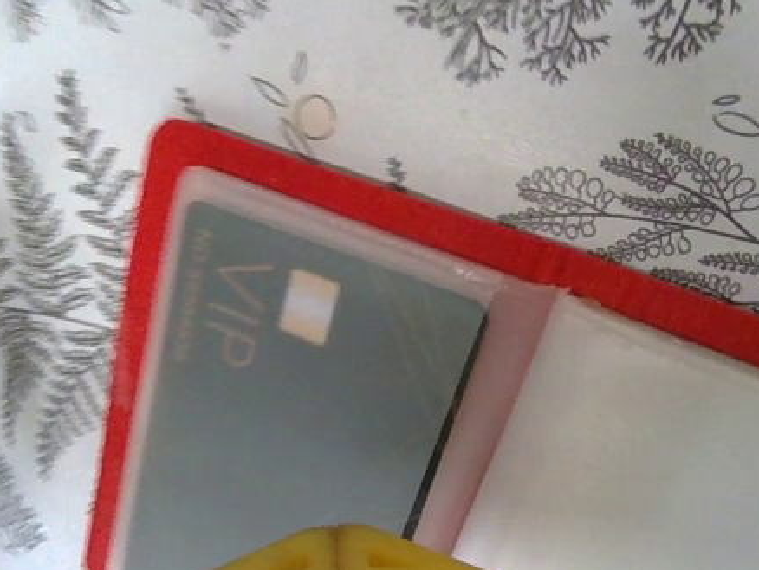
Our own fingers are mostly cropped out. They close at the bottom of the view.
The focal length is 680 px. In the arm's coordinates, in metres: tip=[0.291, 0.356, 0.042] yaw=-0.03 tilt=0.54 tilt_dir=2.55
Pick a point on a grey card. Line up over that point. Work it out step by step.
Grey card: at (274, 409)
Where the gripper would land: (391, 501)
Offset right in the picture ≈ -0.020 m
Offset up in the picture ≈ 0.013 m
Picture right, in the arm's axes = (cos(yaw), sin(yaw)) = (cos(-0.03), sin(-0.03)) = (1.000, -0.030)
Picture up, in the arm's axes = (-sin(yaw), cos(yaw)) = (0.030, 1.000)
Move = offset right · picture right + offset up · picture up = -0.020 · (1.000, -0.030) + 0.013 · (0.030, 1.000) = (-0.020, 0.014) m
New position = tip + move = (0.291, 0.356) + (-0.020, 0.014) = (0.271, 0.370) m
Length of the move = √((-0.020)² + 0.014²) = 0.024 m
Lined up already (within 0.02 m)? 0.024 ≥ 0.02, so no
